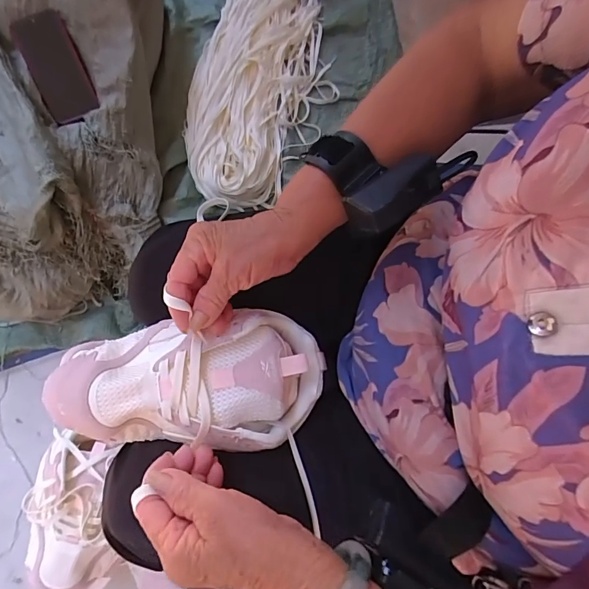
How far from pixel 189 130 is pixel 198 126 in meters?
0.024

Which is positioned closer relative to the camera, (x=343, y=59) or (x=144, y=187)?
(x=144, y=187)

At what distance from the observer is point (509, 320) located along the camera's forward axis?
9.32 inches

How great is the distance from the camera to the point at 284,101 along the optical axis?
83.8 centimetres

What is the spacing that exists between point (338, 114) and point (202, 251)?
698mm

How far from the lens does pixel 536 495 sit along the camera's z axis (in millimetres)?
225

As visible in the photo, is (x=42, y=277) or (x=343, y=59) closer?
(x=42, y=277)

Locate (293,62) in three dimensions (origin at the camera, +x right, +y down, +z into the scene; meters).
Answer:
(-0.008, -0.499, 0.865)

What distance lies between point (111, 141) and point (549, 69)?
0.620m

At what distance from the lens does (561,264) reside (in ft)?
0.736

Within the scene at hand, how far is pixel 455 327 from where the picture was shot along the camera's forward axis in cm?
27.9

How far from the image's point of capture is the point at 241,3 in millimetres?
858

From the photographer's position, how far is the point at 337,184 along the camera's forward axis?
0.993 feet

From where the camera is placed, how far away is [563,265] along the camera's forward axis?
223 mm

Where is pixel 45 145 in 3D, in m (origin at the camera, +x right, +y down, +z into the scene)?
(-0.377, -0.226, 0.565)

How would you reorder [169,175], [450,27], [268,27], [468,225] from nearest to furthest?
[468,225] < [450,27] < [169,175] < [268,27]

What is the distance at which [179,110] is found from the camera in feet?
2.849

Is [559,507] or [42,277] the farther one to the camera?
[42,277]

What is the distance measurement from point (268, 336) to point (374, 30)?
2.825 ft

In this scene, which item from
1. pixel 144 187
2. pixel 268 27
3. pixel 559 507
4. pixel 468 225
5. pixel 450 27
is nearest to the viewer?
pixel 559 507

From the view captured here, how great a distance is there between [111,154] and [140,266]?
0.359m

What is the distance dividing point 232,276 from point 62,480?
15.39 inches

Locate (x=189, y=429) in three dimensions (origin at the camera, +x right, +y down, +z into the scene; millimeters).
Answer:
(-86, 107, 325)
